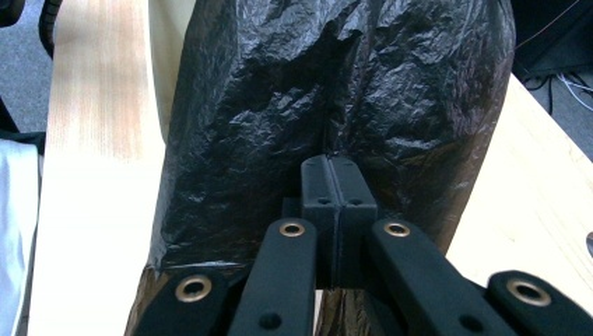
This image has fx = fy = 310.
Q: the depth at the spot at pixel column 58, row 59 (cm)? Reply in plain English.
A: It's roughly 32.2 centimeters from the lens.
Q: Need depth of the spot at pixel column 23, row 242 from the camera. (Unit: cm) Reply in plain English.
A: Depth: 26.3 centimeters.
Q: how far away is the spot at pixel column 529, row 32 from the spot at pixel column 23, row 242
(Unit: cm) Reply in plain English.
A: My estimate is 169.4 centimeters.
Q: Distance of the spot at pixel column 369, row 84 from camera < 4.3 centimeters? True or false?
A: false
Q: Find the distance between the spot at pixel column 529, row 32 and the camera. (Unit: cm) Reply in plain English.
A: Depth: 126.2 centimeters.
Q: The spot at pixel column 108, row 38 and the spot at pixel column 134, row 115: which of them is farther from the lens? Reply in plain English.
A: The spot at pixel column 108, row 38, I'd say.
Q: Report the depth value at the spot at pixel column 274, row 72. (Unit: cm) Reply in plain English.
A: 9.5 centimeters.
